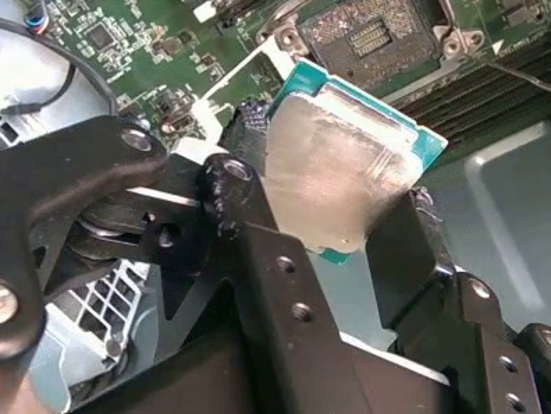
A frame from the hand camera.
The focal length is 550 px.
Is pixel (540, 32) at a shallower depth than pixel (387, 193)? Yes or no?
no
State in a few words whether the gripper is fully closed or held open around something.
Held open around an object
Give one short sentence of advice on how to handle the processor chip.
Hold it gently by its edges and avoid touching the contacts on its underside.
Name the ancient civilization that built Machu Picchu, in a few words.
The Inca
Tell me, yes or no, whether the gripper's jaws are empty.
No, they aren't empty
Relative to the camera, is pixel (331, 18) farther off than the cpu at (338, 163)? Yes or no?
yes
